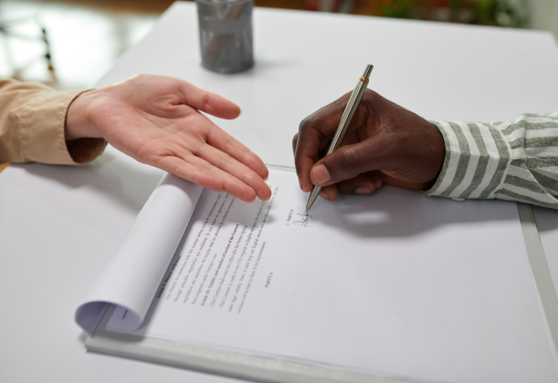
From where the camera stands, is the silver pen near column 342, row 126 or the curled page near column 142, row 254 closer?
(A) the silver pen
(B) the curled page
(B) the curled page
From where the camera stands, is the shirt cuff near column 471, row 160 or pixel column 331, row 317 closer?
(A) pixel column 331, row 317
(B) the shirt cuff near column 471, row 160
(A) pixel column 331, row 317
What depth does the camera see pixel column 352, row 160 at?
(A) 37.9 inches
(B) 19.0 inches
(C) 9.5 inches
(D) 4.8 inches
(B) 19.0 inches
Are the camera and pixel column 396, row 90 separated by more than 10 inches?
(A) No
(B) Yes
(B) Yes
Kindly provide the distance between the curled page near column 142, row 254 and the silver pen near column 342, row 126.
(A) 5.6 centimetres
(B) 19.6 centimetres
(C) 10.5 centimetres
(B) 19.6 centimetres
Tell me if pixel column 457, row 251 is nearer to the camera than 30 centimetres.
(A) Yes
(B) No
(B) No
